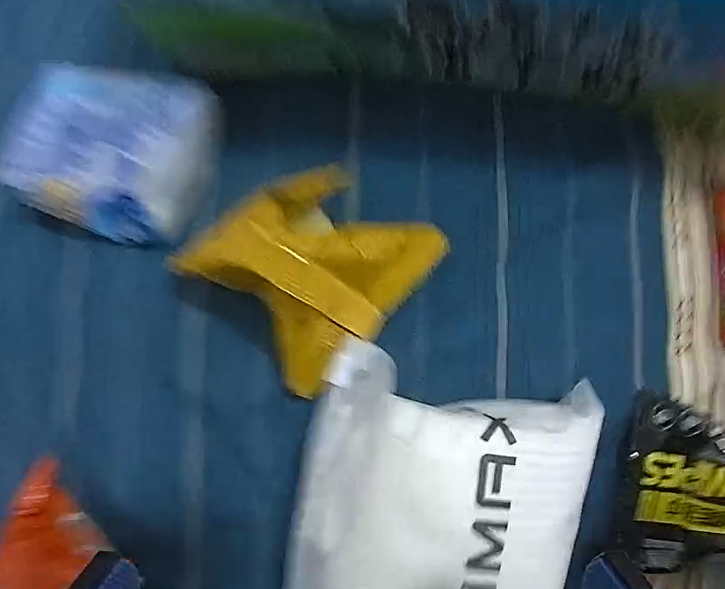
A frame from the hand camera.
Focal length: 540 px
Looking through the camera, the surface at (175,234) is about 239 mm away.
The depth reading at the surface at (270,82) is 255 mm.
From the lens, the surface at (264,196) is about 237 mm away.
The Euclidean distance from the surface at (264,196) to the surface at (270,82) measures 66 mm.
